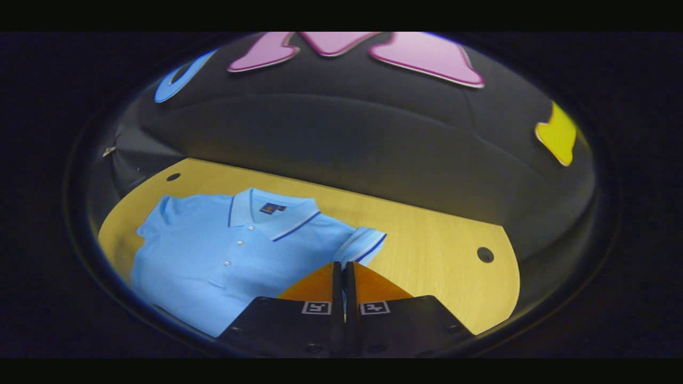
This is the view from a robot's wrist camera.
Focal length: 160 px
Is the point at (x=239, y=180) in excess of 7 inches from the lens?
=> Yes
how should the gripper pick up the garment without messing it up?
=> pinch the fabric gently at an edge and lift it slowly so it doesn't bunch up or snag.
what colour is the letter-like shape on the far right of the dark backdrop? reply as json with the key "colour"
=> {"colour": "yellow"}
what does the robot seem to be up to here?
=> it looks like it's handling or folding a polo shirt laid out on a table.
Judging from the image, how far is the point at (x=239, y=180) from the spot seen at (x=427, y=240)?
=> The actual distance between the point at (x=239, y=180) and the spot seen at (x=427, y=240) is close to 18.9 inches.
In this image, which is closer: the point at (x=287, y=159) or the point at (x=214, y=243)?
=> Comparing the point at (x=287, y=159) and the point at (x=214, y=243), the smaller distance from the camera belongs to the point at (x=214, y=243).
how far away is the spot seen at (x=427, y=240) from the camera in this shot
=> By my estimate, the spot seen at (x=427, y=240) is 11.0 inches from the camera.
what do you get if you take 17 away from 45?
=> taking 17 away from 45 leaves 28.
